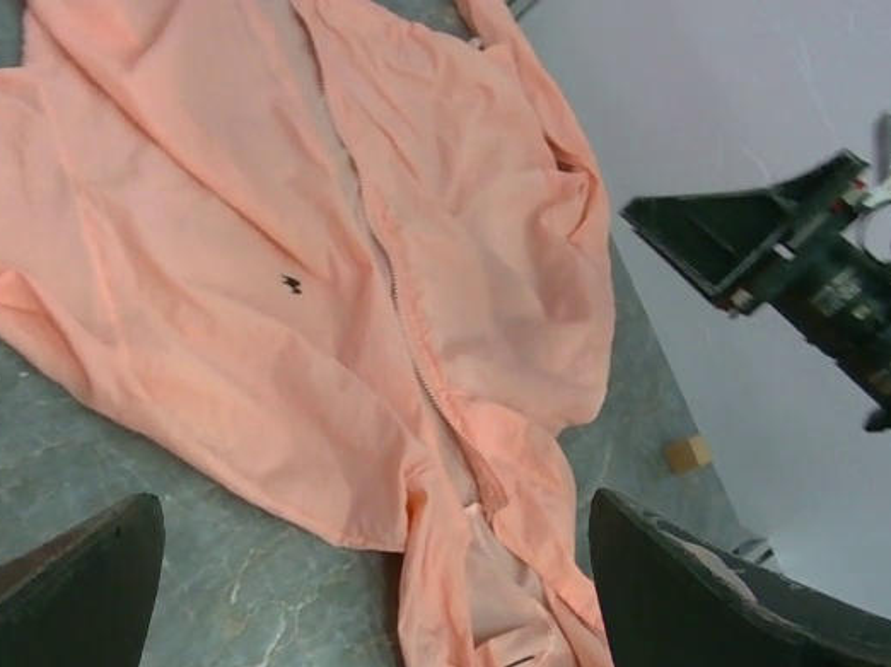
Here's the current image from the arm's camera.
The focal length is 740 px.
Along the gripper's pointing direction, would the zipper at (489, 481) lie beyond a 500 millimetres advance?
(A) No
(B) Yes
A
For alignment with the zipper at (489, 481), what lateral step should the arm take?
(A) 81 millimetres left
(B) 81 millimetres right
B
